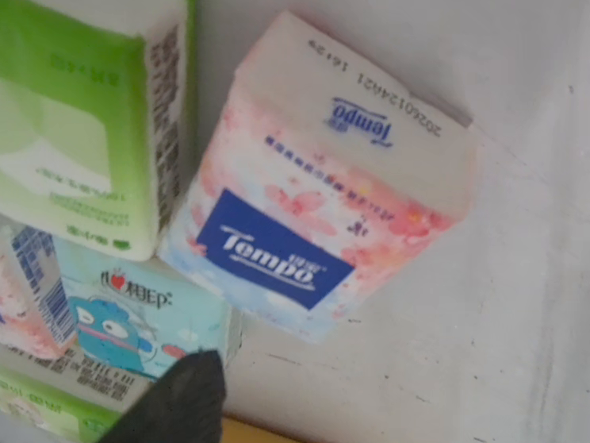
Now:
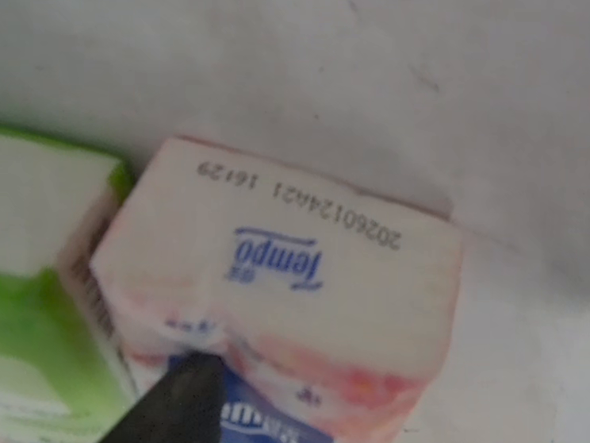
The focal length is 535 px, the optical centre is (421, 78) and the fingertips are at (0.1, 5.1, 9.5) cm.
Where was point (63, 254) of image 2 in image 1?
[150, 32]
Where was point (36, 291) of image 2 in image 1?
[128, 52]
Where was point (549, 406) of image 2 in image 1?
[477, 300]
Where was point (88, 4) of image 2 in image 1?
out of view
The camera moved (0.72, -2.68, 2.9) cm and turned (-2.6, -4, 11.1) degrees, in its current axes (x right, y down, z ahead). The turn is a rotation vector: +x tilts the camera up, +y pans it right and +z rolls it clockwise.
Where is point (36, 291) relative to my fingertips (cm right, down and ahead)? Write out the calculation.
In image 1: (128, 52)
Lens distortion: small
Without the rotation = (128, 52) rotated by (2.6, 4, -11.1) degrees = (173, 81)
Disparity in y = 81 - 291 = -210 px
Pixels from centre = 81 - 78 = 3 px
Depth = (focal length × move down - pixels from centre × move ahead) / disparity = (535 × (-2.68) - 3 × 2.9) / (-210) = (-1433.8 - 8.7) / (-210) = -1442.5 / (-210) = 6.9 cm
Right of the camera = (x - centre x) × depth / focal length = (36 - 421) × 6.9 / 535 = -5.0 cm
Down from the camera = (y - centre y) × depth / focal length = (291 - 78) × 6.9 / 535 = 2.7 cm
Offset = (right, down, depth) - fingertips = (-5.0, 2.7, 6.9) - (0.1, 5.1, 9.5) = (-5.1, -2.4, -2.6) cm
Would the fingertips close on that exact spot? no
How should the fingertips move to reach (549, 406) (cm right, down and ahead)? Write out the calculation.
In image 1: (477, 300)
Lens distortion: small
Without the rotation = (477, 300) rotated by (2.6, 4, -11.1) degrees = (553, 256)
Disparity in y = 256 - 406 = -150 px
Pixels from centre = 256 - 78 = 178 px
Depth = (focal length × move down - pixels from centre × move ahead) / disparity = (535 × (-2.68) - 178 × 2.9) / (-150) = (-1433.8 - 516.2) / (-150) = -1950 / (-150) = 13.0 cm
Right of the camera ≈ 3.1 cm
Down from the camera ≈ 7.4 cm
Offset = (right, down, depth) - fingertips = (3.1, 7.4, 13.0) - (0.1, 5.1, 9.5) = (3.0, 2.3, 3.5) cm
Would the fingertips close on that exact spot? no
